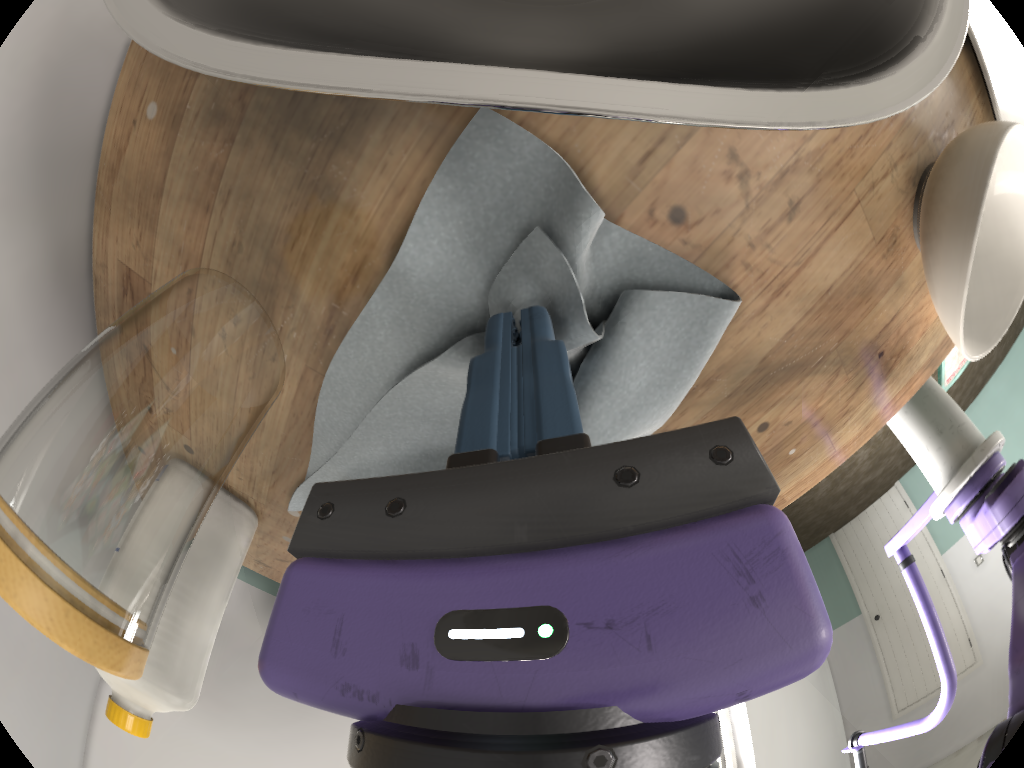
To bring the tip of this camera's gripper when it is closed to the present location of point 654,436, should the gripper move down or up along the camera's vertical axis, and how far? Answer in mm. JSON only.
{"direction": "down", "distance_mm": 28}

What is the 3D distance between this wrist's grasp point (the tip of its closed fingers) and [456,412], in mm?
70

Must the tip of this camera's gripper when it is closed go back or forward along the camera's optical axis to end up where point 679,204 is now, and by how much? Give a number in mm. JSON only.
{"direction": "back", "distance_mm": 19}

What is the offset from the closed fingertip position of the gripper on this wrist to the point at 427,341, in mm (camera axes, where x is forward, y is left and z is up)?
(22, 46, 2)

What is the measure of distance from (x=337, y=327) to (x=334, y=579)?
0.473ft

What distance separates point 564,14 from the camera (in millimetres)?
78

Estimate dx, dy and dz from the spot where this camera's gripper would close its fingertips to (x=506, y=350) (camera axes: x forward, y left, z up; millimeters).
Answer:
(-31, 7, -8)

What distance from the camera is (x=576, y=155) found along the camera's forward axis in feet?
0.407

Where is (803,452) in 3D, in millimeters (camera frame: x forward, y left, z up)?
(233, -239, -56)

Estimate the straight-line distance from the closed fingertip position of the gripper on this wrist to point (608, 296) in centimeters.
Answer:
4.5

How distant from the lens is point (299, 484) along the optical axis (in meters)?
0.253

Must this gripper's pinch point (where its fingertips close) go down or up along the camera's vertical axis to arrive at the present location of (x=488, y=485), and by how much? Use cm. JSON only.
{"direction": "down", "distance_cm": 3.7}

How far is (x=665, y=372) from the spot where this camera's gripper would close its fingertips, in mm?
68

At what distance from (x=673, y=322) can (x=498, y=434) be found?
103mm

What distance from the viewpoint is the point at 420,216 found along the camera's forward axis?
13.7 cm

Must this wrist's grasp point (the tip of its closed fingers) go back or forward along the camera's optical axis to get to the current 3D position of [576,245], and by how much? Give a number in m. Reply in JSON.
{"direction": "back", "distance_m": 0.018}

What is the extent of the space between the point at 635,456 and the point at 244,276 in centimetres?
19.5

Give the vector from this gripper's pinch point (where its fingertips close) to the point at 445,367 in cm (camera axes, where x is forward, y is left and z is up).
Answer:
(1.8, 3.6, -1.1)

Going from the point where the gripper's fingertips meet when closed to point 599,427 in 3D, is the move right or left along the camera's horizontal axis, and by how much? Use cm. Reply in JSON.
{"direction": "right", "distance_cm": 3.5}

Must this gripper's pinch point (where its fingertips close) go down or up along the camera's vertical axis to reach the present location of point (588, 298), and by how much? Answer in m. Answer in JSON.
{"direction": "up", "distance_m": 0.020}
